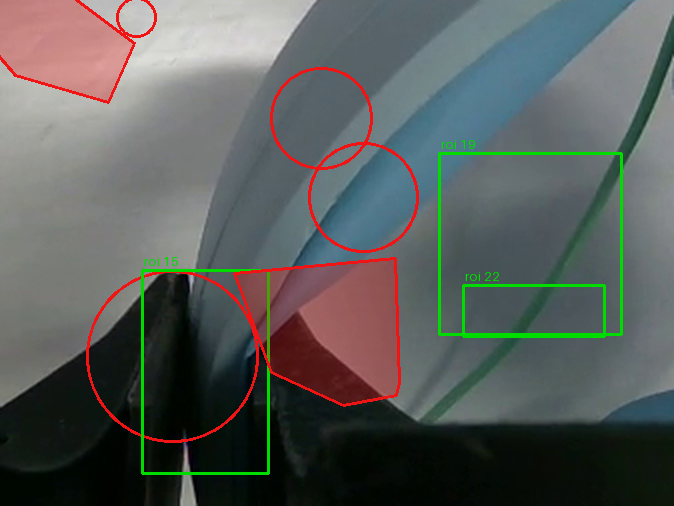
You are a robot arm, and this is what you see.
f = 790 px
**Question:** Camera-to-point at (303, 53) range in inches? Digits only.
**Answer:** 4.3

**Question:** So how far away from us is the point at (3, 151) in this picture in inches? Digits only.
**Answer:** 6.8

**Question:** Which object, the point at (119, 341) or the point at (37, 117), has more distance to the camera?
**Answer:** point at (37, 117)

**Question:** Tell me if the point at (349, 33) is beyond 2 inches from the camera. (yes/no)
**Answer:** Yes

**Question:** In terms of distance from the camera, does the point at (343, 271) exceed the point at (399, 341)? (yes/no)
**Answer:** No

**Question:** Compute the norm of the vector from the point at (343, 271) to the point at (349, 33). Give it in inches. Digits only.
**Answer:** 1.3

